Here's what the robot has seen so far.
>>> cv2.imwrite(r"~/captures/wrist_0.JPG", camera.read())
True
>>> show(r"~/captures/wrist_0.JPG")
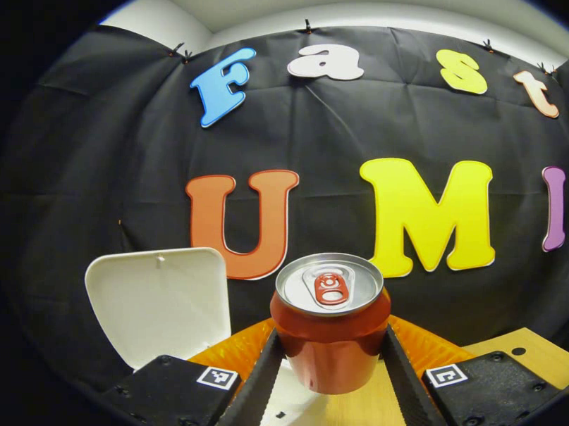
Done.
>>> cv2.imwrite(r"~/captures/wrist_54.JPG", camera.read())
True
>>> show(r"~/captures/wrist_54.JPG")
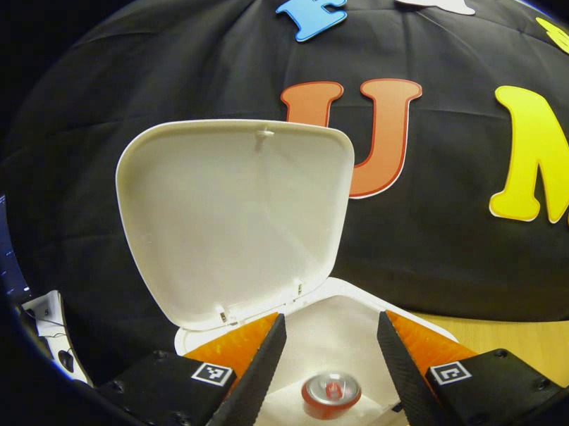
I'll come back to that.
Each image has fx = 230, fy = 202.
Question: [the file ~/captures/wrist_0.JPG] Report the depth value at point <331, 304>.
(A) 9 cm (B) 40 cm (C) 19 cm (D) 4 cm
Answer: A

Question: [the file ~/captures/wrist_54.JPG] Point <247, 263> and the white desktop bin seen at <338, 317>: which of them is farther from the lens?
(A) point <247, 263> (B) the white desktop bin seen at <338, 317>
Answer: B

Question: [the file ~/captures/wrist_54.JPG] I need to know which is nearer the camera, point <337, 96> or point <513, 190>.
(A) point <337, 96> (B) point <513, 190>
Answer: B

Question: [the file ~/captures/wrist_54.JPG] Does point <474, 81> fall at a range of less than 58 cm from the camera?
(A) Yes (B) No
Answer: A

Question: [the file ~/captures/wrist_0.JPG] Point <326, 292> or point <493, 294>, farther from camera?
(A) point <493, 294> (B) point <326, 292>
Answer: A

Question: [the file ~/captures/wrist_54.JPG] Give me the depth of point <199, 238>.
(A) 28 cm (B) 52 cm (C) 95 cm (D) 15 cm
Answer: D

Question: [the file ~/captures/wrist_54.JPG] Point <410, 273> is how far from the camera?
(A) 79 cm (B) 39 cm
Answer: B

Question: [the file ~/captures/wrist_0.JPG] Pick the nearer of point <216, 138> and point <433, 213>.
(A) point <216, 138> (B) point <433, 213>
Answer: B

